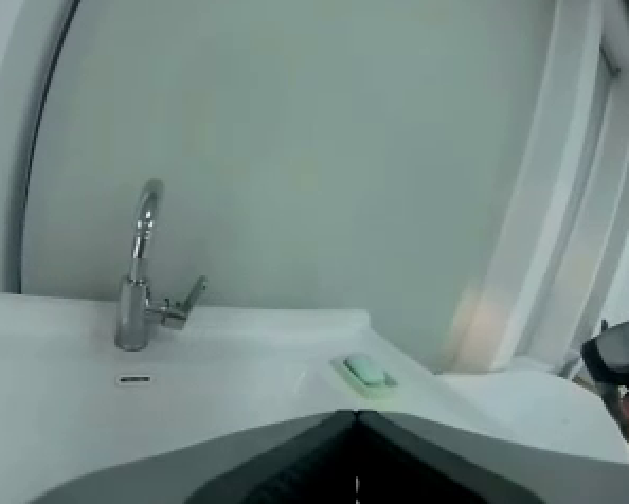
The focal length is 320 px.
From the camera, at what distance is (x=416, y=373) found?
1.963 feet

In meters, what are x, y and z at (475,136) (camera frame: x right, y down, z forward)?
(0.540, -0.398, 0.968)

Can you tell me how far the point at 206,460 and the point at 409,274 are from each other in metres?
0.97

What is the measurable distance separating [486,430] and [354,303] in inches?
20.30

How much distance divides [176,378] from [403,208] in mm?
717

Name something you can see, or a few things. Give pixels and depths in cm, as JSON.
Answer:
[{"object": "soap dish", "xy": [363, 371], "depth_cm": 56.5}]

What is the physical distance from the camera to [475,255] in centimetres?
113.7

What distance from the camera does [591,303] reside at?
1.98 metres

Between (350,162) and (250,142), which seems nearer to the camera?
(250,142)

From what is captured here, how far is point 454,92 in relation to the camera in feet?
2.87

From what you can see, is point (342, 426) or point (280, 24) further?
point (280, 24)

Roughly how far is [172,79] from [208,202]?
0.821ft

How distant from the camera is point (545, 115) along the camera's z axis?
1.09 metres

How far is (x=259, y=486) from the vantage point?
2.46 inches

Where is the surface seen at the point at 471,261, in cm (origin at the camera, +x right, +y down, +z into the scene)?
(60.0, 3.7, 113.6)

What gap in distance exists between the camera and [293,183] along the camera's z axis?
72.2cm

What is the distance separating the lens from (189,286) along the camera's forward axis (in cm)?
67.1

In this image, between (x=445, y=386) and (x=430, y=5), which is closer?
(x=445, y=386)
